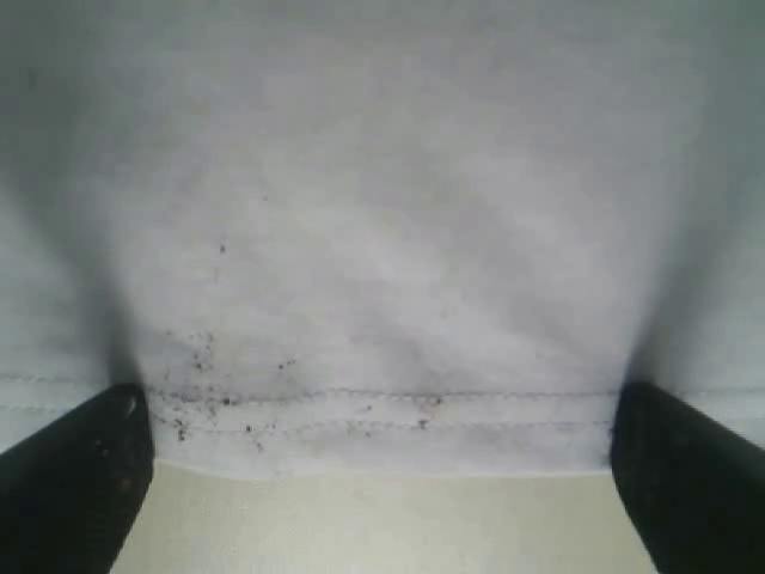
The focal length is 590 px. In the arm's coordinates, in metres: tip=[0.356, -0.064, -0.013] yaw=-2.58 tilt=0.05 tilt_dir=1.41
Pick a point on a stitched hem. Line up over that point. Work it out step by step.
Stitched hem: at (393, 414)
Going straight down, the gripper lands at: (387, 428)
Offset right in the picture ≈ 0.001 m
Offset up in the picture ≈ 0.003 m
Picture right, in the arm's axes = (cos(yaw), sin(yaw)) = (cos(-2.58), sin(-2.58)) = (-0.846, -0.533)
Picture up, in the arm's axes = (-sin(yaw), cos(yaw)) = (0.533, -0.846)
Move = offset right × picture right + offset up × picture up = 0.001 × (-0.846, -0.533) + 0.003 × (0.533, -0.846) = (0.001, -0.003) m
New position = tip + move = (0.356, -0.064) + (0.001, -0.003) = (0.357, -0.067) m
Length of the move = √(0.001² + (-0.003)²) = 0.003 m
Lined up already (within 0.02 m)? 0.003 < 0.02, so yes
